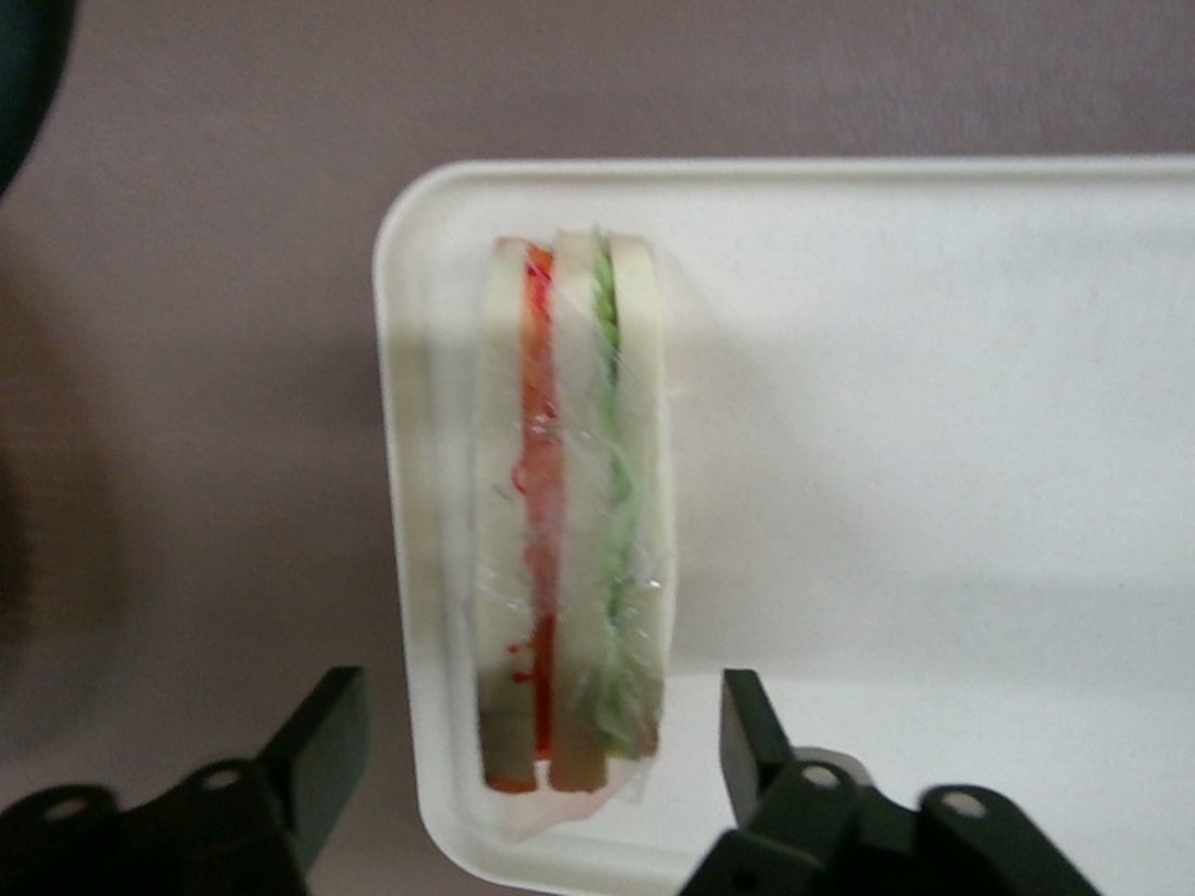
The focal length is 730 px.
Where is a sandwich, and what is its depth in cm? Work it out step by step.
Location: (566, 544)
Edge pixels: (475, 532), (673, 532)
Size in pixels = 673 - 475 = 198 px
Physical size ≈ 4.8 cm
Distance = focal length * physical size / size in pixels = 730 * 4.8 / 198 = 17.7 cm
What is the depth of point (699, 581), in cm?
24.2
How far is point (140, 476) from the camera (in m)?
0.28
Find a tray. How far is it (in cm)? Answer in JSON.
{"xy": [899, 432], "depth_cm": 21.7}
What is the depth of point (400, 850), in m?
0.30
